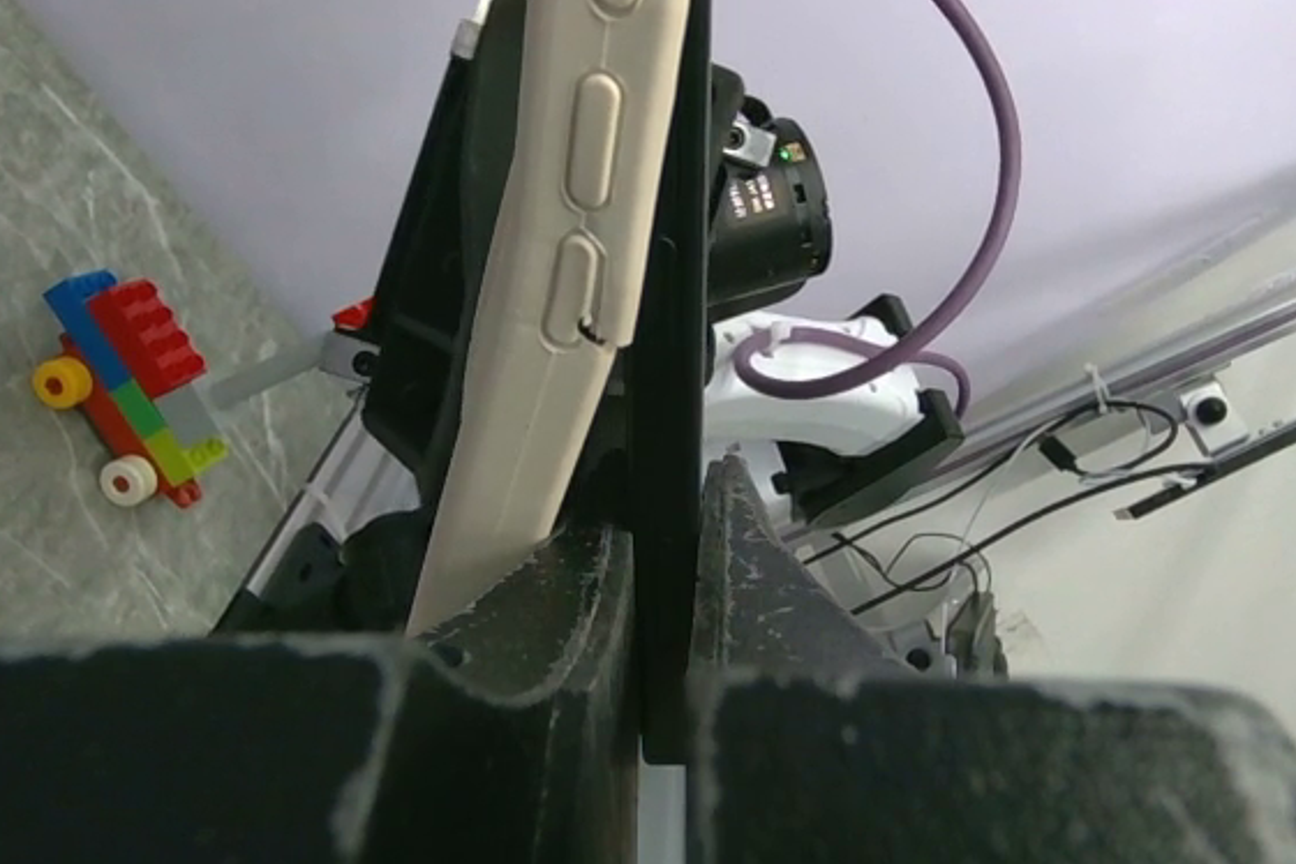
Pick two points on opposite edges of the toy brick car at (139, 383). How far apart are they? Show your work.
True size ~ 7.1 cm
Endpoints: (87, 418), (193, 347)
Apparent size = sqrt((193 - 87)**2 + (418 - 347)**2) = 128 px
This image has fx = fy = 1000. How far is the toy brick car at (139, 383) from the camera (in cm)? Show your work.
Distance = focal length * true size / apparent size = 1000 * 7.1 / 128 = 55.5 cm
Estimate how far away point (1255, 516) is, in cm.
114.8
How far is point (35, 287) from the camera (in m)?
0.580
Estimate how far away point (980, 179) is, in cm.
83.3
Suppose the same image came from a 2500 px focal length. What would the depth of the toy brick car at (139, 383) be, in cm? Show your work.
Distance = focal length * true size / apparent size = 2500 * 7.1 / 128 = 138.7 cm
